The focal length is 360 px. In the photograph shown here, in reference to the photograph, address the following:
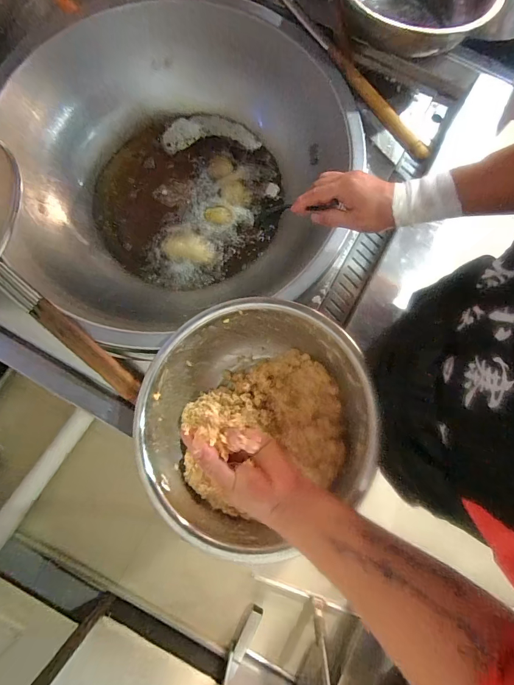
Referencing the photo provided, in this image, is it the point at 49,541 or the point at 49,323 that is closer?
the point at 49,323

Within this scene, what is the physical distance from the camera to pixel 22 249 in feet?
2.36

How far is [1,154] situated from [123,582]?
1360mm

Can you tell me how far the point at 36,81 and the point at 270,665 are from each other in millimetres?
1805

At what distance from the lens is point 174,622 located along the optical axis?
1.32 meters

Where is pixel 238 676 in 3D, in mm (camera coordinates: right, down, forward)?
(-51, 1092, 1288)

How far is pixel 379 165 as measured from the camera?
2.441 feet

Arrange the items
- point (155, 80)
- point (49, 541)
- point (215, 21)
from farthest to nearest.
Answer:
point (49, 541) > point (155, 80) > point (215, 21)

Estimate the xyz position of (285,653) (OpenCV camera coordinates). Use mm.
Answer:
(111, 1069, 1338)

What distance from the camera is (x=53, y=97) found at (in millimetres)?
805

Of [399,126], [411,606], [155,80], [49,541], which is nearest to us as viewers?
[411,606]

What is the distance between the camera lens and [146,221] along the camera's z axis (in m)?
0.88

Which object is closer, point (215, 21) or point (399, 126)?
point (399, 126)

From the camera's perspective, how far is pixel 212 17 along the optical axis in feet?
2.52

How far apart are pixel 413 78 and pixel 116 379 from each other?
89.1 cm

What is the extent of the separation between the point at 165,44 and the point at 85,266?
0.55 meters

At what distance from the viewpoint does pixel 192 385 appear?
0.68 m

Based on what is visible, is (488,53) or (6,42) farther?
(6,42)

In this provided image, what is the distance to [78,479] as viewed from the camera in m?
1.52

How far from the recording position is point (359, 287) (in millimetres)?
721

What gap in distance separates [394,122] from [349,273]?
0.32 meters

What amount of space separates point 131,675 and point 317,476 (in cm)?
102.3

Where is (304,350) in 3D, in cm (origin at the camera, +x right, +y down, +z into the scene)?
(8.9, 1.0, 64.5)
